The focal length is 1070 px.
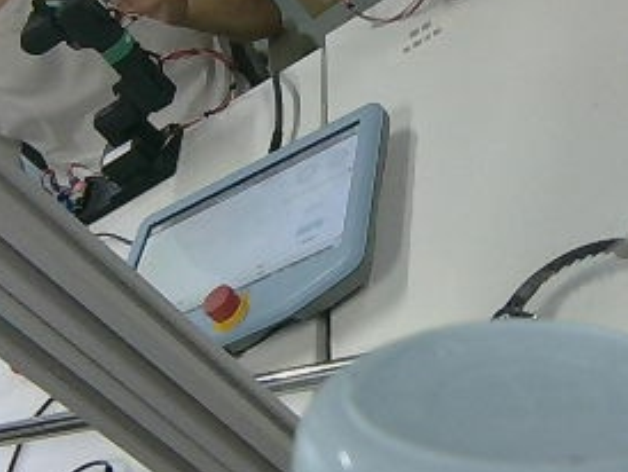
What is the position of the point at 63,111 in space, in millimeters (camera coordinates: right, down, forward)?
(-348, -176, 1531)

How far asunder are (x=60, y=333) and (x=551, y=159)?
1.481ft

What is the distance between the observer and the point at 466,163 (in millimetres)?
866

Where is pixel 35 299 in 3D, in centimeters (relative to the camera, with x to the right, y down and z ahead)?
(-11.3, 2.5, 45.5)

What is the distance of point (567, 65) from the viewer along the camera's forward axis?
0.87m

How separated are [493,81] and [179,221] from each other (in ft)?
1.09

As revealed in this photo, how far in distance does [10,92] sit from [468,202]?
2.919 feet

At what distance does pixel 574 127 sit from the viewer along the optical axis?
810 mm

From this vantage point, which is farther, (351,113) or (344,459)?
(351,113)

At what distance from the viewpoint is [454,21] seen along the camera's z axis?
102.7 cm

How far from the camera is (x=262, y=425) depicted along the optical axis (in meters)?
0.52

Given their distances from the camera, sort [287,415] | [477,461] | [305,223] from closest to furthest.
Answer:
[477,461] < [287,415] < [305,223]

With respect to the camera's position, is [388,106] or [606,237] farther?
[388,106]

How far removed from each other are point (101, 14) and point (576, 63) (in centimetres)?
52.1

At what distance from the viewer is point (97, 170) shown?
4.178 ft

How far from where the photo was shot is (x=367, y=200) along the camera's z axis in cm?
85.9

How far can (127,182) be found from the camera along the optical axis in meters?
1.20

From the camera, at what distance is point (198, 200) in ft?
3.41

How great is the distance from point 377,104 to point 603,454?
2.774 ft

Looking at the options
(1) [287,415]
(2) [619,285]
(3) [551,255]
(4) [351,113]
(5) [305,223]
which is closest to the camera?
(1) [287,415]

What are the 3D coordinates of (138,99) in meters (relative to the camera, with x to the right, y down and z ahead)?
(-0.187, -0.147, 1.168)

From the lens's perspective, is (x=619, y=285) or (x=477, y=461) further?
(x=619, y=285)

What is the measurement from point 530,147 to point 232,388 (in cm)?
40.6
